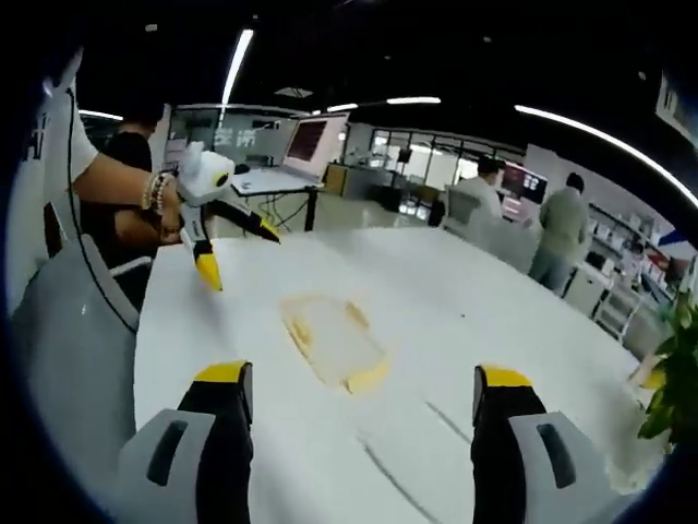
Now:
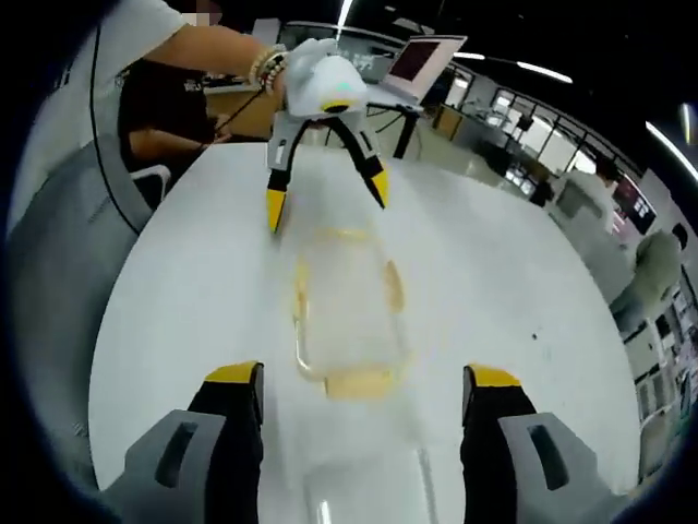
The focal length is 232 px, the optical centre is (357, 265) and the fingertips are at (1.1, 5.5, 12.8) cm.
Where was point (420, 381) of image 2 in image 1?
[399, 365]
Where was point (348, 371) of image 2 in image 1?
[350, 377]
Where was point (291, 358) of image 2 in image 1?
[311, 381]
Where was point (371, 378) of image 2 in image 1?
[368, 374]
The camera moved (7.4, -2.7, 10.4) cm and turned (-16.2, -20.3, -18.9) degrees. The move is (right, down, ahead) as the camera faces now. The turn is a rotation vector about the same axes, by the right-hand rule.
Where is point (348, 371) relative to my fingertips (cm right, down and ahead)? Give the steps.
In image 1: (350, 377)
Lens distortion: small
Corrected for the turn = (350, 377) rotated by (16.2, 20.3, 18.9) degrees = (406, 312)
Parallax in y = 312 - 371 = -59 px
Pixels from centre = 312 - 265 = 47 px
Depth = (focal length * move down - pixels from centre * move ahead) / parallax = (232 * (-2.7) - 47 * 10.4) / (-59) = (-626.4 - 488.8) / (-59) = -1115.2 / (-59) = 18.9 cm
Right of the camera ~ -0.8 cm
Down from the camera ~ 9.4 cm
From the fingertips = (right, down, depth) - fingertips = (-0.8, 9.4, 18.9) - (1.1, 5.5, 12.8) = (-1.9, 3.9, 6.1) cm
Would the fingertips close on that exact spot? no
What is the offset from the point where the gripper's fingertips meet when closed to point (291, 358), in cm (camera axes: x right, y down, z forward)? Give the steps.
In image 1: (311, 381)
Lens distortion: small
Corrected for the turn = (311, 381) rotated by (16.2, 20.3, 18.9) degrees = (372, 300)
Parallax in x = 372 - 291 = 81 px
Pixels from centre = 372 - 357 = 15 px
Depth = (focal length * move right - pixels from centre * move ahead) / parallax = (232 * 7.4 - 15 * 10.4) / 81 = (1716.8 - 156) / 81 = 1560.8 / 81 = 19.3 cm
Right of the camera ~ -6.0 cm
Down from the camera ~ 8.4 cm
From the fingertips = (right, down, depth) - fingertips = (-6.0, 8.4, 19.3) - (1.1, 5.5, 12.8) = (-7.1, 2.9, 6.5) cm
Would the fingertips close on that exact spot? no
